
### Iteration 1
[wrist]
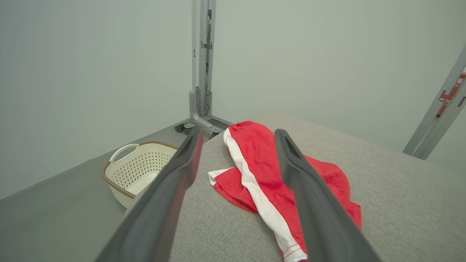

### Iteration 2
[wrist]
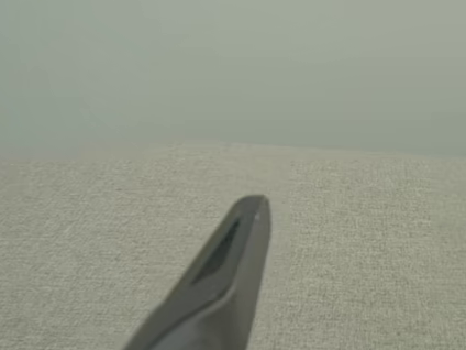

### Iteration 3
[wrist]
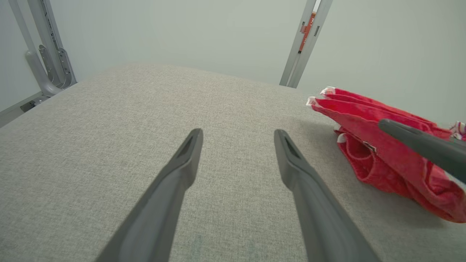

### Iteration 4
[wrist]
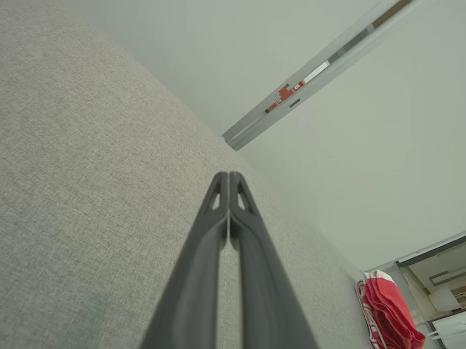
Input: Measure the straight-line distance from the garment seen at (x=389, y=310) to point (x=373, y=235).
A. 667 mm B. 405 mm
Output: A
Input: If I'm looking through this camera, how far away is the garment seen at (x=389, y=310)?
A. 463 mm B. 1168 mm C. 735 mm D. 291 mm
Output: A
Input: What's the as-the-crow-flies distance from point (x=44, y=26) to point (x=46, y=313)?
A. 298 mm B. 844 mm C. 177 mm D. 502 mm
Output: A
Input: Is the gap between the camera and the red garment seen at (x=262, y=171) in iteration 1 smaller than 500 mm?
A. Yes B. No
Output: A
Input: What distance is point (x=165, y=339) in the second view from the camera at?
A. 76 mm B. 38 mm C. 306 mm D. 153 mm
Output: A
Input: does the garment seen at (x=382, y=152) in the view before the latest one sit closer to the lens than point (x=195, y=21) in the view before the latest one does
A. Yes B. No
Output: A
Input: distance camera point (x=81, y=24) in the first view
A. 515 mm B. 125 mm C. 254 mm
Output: A
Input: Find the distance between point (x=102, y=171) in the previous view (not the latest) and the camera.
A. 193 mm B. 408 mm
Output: A
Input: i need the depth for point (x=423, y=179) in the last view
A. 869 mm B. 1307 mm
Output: A
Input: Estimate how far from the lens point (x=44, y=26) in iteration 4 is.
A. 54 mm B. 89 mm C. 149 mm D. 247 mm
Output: D
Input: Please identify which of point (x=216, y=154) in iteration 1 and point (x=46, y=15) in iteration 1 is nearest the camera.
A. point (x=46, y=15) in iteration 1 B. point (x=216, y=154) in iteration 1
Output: B
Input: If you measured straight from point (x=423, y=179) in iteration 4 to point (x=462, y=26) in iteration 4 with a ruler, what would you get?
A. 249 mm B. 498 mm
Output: B
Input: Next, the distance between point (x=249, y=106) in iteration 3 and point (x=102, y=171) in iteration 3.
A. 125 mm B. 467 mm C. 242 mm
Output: C
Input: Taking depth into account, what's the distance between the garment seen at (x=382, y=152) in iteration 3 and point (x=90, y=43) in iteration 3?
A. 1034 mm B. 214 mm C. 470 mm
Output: A
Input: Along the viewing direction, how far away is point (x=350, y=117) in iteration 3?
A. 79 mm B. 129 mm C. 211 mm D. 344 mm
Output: C
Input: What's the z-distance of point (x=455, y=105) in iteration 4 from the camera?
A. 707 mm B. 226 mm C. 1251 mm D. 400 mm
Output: A
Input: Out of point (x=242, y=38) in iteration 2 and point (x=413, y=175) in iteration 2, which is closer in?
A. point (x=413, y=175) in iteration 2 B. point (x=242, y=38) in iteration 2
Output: A
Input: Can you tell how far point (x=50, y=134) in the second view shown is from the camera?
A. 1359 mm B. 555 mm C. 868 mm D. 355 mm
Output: C
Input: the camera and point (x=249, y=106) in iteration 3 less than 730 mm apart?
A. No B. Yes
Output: B
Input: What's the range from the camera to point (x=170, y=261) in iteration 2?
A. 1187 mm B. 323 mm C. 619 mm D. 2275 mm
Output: B
